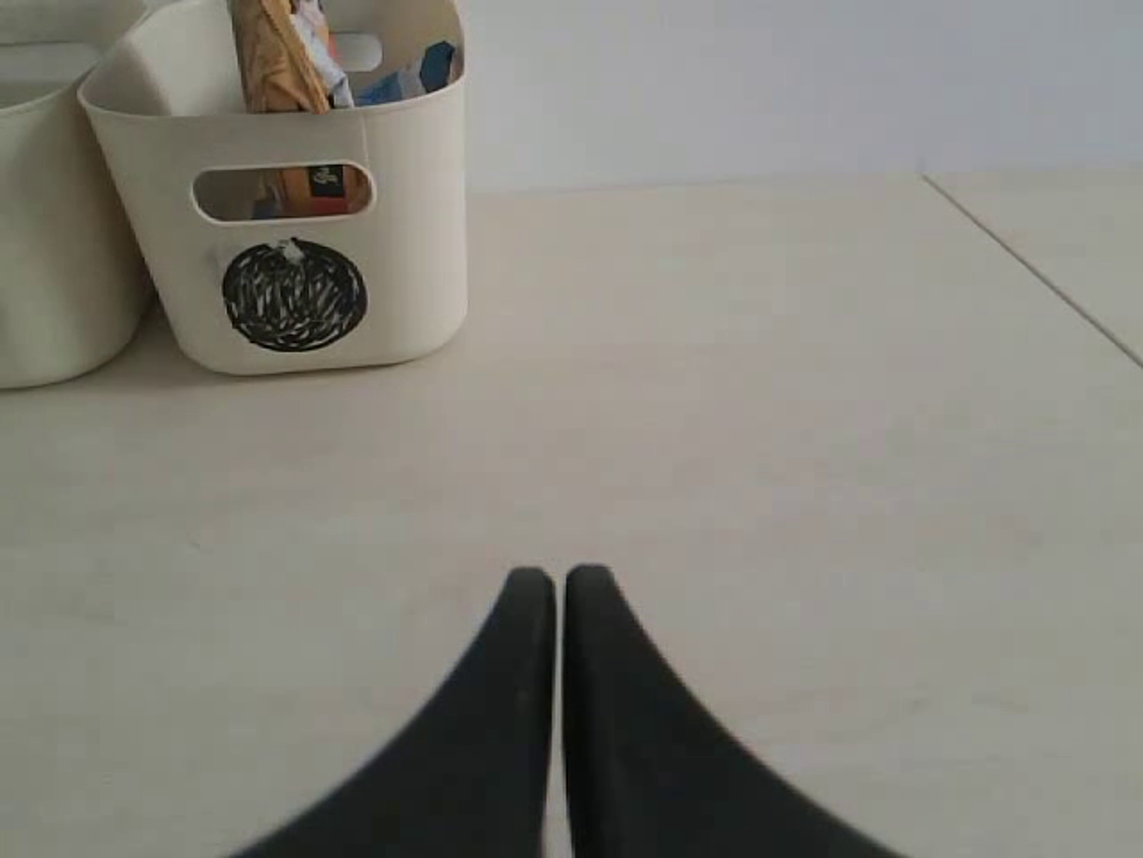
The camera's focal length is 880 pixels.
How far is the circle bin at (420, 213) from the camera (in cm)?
40.7
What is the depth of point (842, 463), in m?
0.41
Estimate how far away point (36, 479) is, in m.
0.41
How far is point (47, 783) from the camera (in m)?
0.28
